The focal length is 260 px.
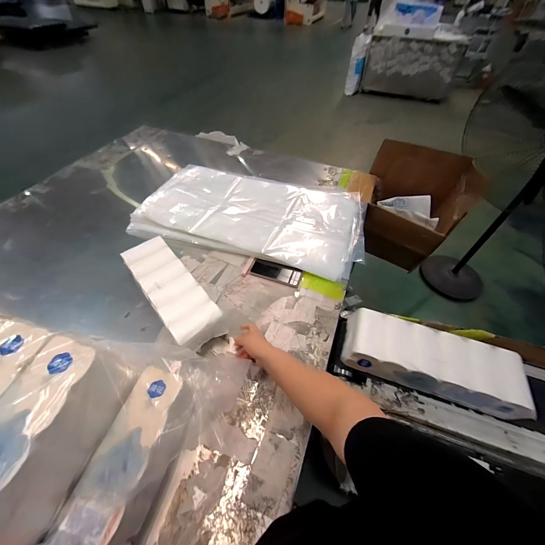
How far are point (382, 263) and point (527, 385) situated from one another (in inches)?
48.60

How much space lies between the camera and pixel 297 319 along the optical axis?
75.5 centimetres

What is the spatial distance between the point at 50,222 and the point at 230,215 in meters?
0.676

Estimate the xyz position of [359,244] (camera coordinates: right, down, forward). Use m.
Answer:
(0.322, -0.104, 0.959)

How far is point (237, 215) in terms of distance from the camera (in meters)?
1.015

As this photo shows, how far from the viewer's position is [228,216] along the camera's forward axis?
1008 mm

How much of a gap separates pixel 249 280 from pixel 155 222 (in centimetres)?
41.7

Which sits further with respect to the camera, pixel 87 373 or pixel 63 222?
pixel 63 222

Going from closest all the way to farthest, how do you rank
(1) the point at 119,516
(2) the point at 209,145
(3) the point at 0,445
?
(3) the point at 0,445, (1) the point at 119,516, (2) the point at 209,145

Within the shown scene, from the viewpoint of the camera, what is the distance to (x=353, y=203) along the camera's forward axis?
1088 millimetres

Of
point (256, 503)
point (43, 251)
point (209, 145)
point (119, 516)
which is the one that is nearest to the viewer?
point (119, 516)

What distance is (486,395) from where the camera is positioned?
557 millimetres

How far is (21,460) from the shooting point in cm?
32.9

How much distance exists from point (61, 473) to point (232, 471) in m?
0.292

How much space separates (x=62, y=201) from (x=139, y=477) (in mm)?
1108

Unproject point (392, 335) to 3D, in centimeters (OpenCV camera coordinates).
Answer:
(28.8, 15.1, 62.0)

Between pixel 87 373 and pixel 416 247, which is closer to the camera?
pixel 87 373

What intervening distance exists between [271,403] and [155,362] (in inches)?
11.07

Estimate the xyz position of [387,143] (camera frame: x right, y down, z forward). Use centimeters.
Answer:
(50.3, -56.7, 113.9)

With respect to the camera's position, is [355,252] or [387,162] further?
[387,162]

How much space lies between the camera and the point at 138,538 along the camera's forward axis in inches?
18.08

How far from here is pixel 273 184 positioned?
44.94 inches

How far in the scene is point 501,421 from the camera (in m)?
0.603
